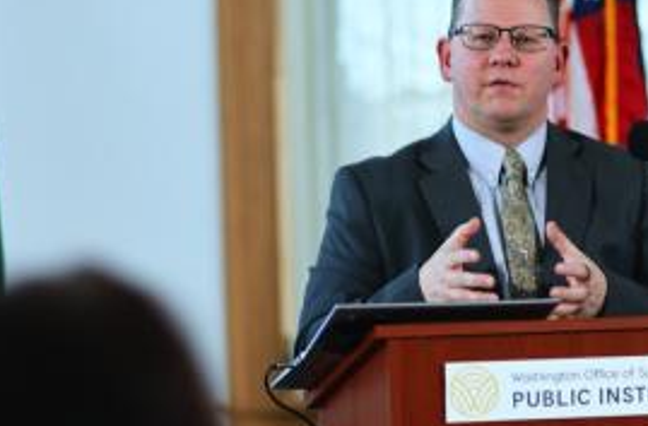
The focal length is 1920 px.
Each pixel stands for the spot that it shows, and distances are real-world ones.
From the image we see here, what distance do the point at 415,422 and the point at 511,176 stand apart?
113cm

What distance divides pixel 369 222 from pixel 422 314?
1.04 meters

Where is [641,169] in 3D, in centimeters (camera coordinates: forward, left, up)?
(419, -70, 10)

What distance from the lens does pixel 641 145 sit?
350cm

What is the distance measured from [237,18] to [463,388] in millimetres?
3291

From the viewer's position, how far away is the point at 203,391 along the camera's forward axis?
1154 mm

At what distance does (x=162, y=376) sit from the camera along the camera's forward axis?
3.66 ft

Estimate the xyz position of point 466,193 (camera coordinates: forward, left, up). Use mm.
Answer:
(4180, -310, 42)

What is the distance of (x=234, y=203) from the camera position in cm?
622

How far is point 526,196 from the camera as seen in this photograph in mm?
4104

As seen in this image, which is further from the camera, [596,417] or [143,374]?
[596,417]

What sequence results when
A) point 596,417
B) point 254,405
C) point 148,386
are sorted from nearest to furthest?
point 148,386, point 596,417, point 254,405

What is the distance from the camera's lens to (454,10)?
13.9 feet

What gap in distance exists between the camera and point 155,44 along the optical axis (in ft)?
20.8

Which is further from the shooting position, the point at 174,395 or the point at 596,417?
the point at 596,417

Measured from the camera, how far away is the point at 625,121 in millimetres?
5484

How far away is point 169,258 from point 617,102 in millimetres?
1644

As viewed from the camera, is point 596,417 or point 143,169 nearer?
point 596,417

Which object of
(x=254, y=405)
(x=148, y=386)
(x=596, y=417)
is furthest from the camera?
(x=254, y=405)

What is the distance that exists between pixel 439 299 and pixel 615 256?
82cm

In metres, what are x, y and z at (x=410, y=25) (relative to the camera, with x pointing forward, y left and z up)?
(6.26, -0.28, 0.61)

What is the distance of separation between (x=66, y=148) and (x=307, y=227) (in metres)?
0.84

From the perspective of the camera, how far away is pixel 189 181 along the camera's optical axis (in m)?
6.30
